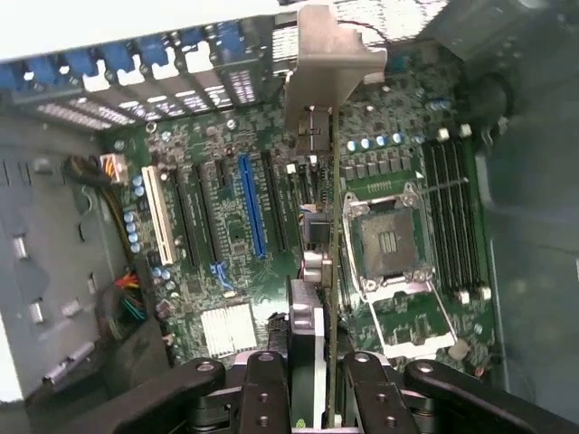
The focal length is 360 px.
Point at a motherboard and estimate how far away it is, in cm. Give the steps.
Location: (220, 190)
Edge pixels: (154, 287), (478, 201)
Apparent size = √((478 - 154)² + (287 - 201)²) = 335 px
True size ≈ 30.4 cm
Distance = focal length · true size / apparent size = 360 · 30.4 / 335 = 32.7 cm
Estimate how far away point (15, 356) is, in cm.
18.2
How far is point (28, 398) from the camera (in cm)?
18.3
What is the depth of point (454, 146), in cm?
31.7
